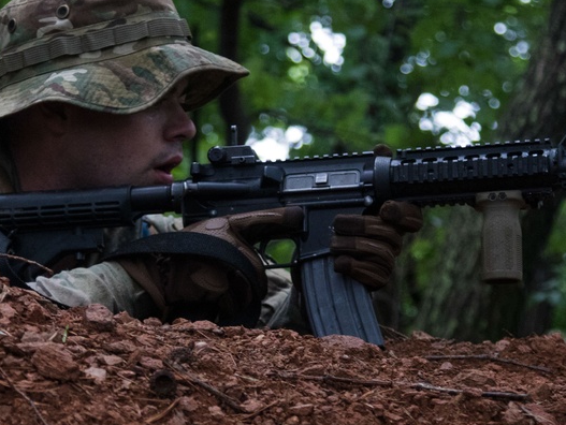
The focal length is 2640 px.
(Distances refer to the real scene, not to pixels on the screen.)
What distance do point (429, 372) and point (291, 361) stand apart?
0.43 m

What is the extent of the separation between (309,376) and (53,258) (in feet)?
10.2

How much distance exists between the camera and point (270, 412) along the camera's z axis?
588cm

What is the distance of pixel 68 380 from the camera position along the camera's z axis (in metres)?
5.72

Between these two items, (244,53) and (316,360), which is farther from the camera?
(244,53)

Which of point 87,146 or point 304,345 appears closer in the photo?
point 304,345

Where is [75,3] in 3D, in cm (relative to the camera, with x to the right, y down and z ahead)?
(-77, -78, 983)

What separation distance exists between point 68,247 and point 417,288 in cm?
1005

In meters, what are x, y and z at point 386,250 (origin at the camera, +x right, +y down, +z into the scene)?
(0.34, 0.13, 8.86)

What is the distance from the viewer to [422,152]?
348 inches

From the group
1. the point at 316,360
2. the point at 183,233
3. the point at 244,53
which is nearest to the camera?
the point at 316,360

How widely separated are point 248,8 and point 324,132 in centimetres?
278

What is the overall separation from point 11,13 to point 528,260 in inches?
160

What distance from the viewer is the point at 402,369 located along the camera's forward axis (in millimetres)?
6822

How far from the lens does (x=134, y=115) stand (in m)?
9.70

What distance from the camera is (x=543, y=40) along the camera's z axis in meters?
13.3

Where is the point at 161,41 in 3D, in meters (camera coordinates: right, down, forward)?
(-0.45, -0.64, 9.90)

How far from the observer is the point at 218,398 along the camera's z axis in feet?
19.5

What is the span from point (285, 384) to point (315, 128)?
12003mm

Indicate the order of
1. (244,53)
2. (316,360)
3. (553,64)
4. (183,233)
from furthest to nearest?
(244,53) > (553,64) > (183,233) > (316,360)

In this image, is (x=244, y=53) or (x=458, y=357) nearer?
(x=458, y=357)

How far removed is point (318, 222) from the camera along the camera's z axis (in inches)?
353

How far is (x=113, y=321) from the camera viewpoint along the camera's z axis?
6.56 m
